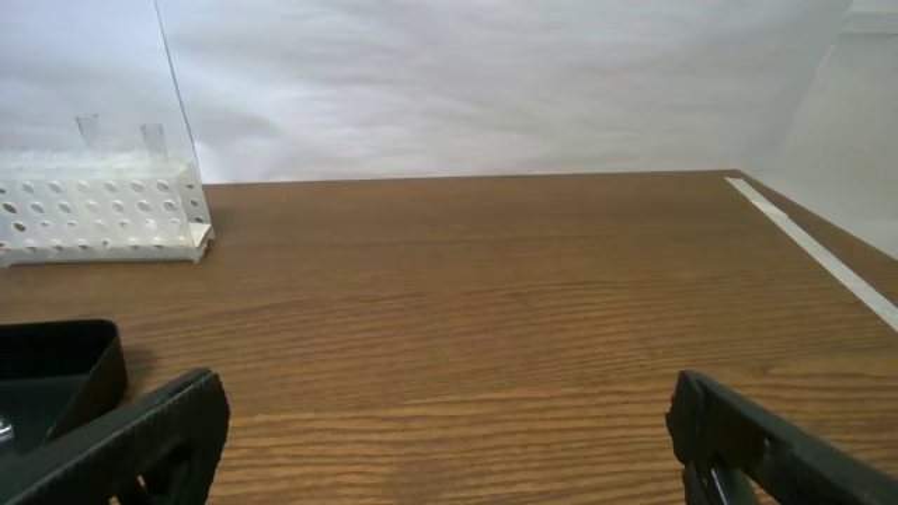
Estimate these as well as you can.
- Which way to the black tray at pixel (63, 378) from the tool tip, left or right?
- Left.
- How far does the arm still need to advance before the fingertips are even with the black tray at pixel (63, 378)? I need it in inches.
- 5.1 in.
